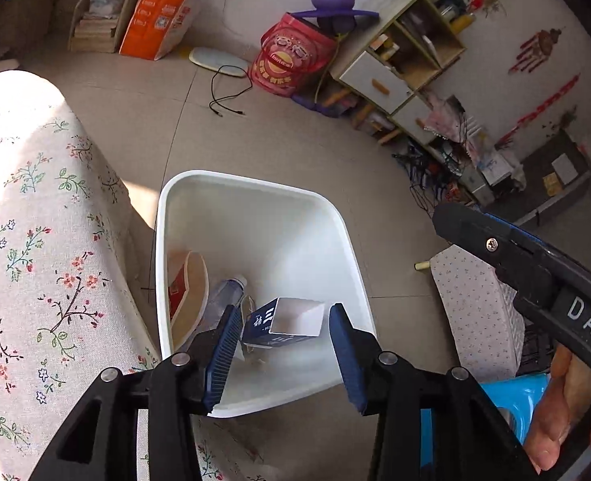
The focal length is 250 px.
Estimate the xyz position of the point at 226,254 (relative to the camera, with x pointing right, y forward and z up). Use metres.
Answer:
(-0.104, 0.367, -0.021)

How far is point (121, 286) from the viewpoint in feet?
0.515

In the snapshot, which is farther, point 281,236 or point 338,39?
point 338,39

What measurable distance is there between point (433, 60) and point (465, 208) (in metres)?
1.251

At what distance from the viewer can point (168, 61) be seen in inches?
27.65

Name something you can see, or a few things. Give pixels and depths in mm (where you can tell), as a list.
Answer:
- white trash bin (342, 233): 317 mm
- blue box (286, 324): 246 mm
- blue stool (516, 399)
- floral-cloth table (27, 245)
- plastic bottle (225, 294): 375 mm

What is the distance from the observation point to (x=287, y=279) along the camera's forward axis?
39.8 centimetres

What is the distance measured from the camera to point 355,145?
3.810 feet

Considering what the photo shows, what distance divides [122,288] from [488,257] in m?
0.232

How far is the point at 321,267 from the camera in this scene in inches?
13.36

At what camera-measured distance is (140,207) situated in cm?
44.2

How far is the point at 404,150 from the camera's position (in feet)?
4.628

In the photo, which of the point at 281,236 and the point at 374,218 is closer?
the point at 281,236

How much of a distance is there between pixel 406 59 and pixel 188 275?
1356 mm

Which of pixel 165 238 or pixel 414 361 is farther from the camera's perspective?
pixel 414 361

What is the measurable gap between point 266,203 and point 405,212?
102.5 cm

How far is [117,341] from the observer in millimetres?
131

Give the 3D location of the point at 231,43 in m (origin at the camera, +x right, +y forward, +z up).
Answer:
(-0.297, 0.903, 0.964)
